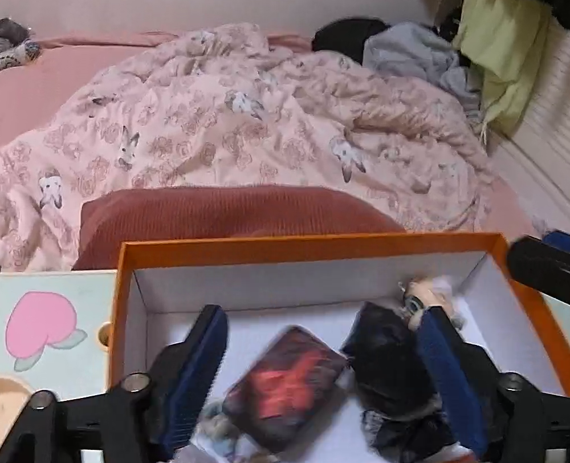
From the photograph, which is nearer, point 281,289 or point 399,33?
point 281,289

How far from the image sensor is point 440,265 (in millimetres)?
215

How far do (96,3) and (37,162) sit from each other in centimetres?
82.1

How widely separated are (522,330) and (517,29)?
35.72 inches

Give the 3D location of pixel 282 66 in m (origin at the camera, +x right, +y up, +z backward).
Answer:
(-0.016, 0.464, -0.915)

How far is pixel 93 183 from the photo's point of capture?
454mm

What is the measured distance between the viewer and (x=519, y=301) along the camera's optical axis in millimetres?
187

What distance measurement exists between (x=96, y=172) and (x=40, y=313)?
338 millimetres

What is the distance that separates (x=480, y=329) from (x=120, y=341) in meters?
0.23

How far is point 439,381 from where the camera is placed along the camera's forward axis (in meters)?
0.08

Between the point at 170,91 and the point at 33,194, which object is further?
the point at 170,91

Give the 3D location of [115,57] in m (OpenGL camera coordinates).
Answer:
(-0.523, 0.512, -0.873)

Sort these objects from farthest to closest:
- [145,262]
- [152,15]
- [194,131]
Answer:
[152,15], [194,131], [145,262]

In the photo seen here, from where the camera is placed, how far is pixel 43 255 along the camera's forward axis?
337mm

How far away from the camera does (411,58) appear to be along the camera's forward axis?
38.34 inches

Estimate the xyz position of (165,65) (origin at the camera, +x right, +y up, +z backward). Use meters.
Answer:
(-0.304, 0.401, -0.757)

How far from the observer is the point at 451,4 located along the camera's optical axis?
105.2cm

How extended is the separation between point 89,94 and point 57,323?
593 mm

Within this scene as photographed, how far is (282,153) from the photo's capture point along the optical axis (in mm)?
551

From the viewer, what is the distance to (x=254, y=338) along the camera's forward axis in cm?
20.0

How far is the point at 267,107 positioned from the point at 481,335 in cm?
48.5

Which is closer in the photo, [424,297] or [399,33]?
[424,297]

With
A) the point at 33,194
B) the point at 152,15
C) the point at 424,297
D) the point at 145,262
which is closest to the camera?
the point at 145,262
